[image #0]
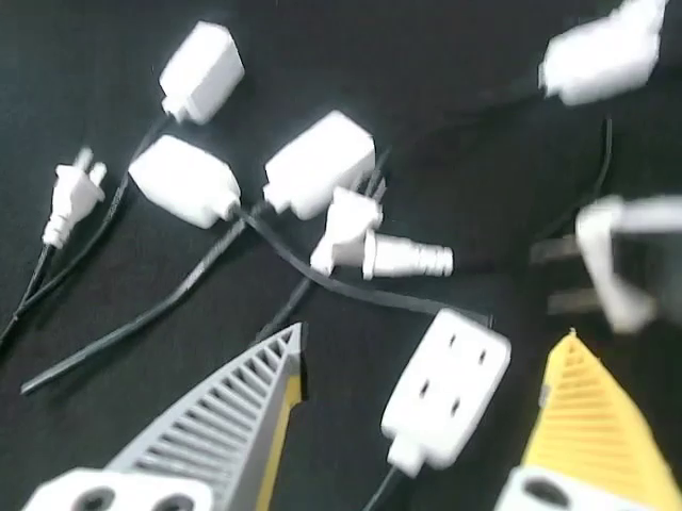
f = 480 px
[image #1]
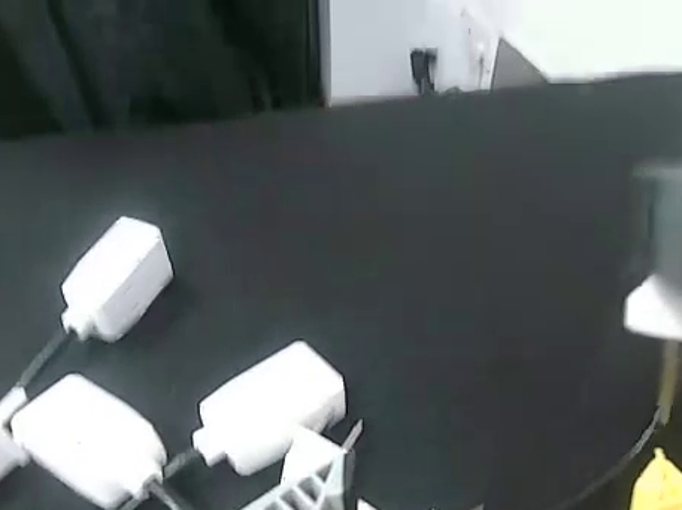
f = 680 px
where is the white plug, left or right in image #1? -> Left.
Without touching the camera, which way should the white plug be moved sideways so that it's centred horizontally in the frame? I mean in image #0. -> Right.
